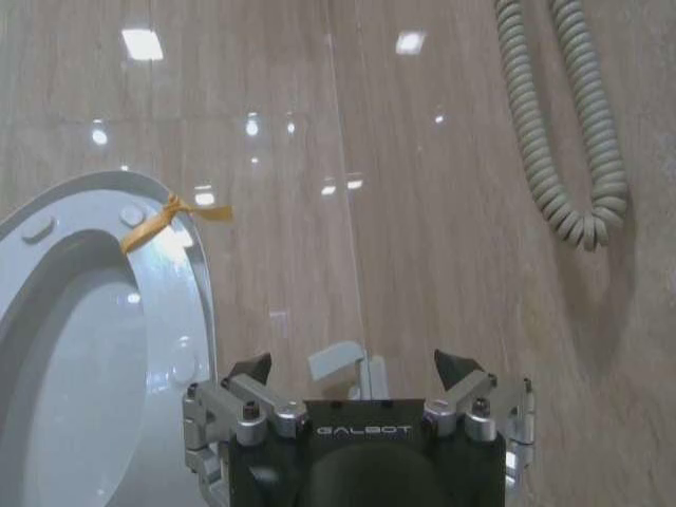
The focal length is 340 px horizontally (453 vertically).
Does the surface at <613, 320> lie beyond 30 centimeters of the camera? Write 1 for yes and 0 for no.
0

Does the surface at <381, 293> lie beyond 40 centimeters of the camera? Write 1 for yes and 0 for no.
1

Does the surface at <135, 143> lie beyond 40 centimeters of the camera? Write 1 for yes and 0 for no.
1

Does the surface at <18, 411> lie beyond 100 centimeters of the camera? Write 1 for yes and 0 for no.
0

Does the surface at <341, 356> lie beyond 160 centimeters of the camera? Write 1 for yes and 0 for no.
0

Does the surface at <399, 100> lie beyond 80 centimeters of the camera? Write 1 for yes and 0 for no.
0

